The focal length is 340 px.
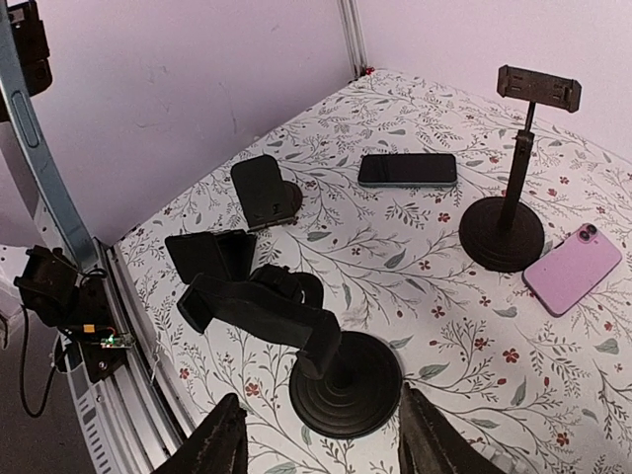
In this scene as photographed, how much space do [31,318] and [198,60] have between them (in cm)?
59.3

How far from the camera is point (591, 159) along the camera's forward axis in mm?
416

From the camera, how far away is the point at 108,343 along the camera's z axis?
0.38 meters

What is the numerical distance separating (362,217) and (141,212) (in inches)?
18.12

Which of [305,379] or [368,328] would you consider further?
[368,328]

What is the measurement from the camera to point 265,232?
18.62 inches

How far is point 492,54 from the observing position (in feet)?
1.65

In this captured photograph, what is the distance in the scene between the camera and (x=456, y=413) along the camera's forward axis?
267mm

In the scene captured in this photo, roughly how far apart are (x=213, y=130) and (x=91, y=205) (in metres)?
0.29

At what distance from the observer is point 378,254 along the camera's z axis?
0.41 metres

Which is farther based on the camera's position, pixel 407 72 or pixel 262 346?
pixel 407 72

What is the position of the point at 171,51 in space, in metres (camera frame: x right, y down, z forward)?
(-0.263, -0.329, 0.506)

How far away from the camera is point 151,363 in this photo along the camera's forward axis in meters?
0.38

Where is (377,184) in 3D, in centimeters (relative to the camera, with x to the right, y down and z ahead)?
(8.7, -7.3, 47.6)

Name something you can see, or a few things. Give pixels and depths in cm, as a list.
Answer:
- pink phone (572, 269): 31.5 cm

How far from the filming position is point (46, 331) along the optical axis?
44.2 cm

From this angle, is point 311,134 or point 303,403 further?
point 311,134

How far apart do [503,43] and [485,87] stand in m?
0.10
